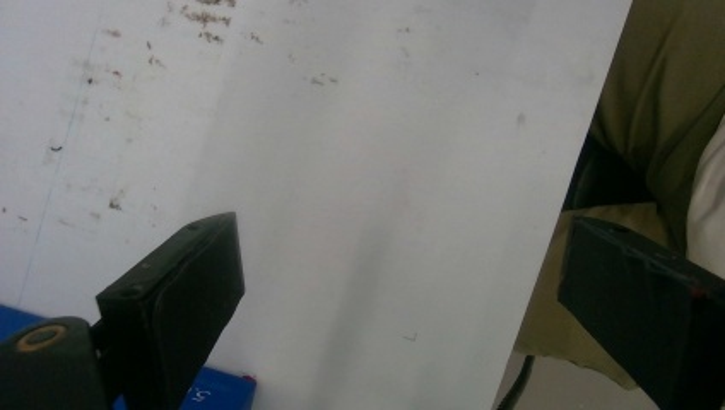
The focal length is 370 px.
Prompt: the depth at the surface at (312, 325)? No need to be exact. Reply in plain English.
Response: The surface at (312, 325) has a depth from the camera of 229 millimeters.

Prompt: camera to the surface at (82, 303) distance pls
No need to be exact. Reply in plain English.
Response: The depth at the surface at (82, 303) is 230 millimeters.

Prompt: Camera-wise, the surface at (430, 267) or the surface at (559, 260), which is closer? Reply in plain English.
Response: Of the surface at (559, 260) and the surface at (430, 267), the one nearer the lens is the surface at (430, 267).

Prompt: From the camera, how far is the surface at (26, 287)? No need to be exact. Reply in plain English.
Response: Looking through the camera, the surface at (26, 287) is about 230 millimeters away.

